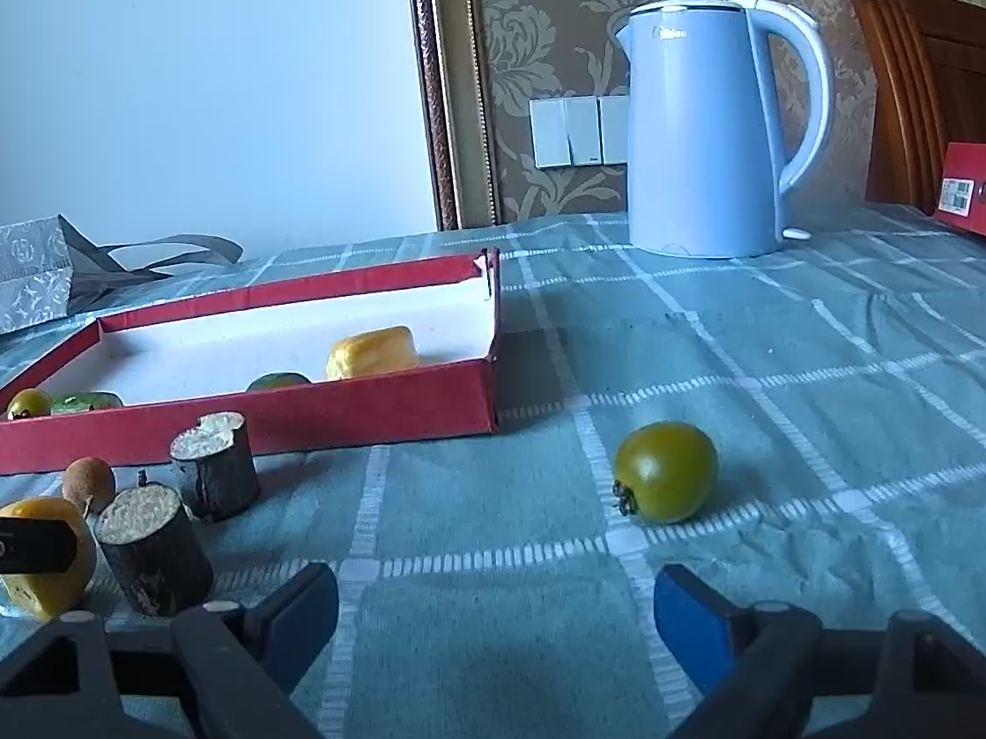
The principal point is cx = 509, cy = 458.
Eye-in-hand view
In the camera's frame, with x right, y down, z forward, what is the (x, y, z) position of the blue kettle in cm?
(18.0, -20.3, 51.1)
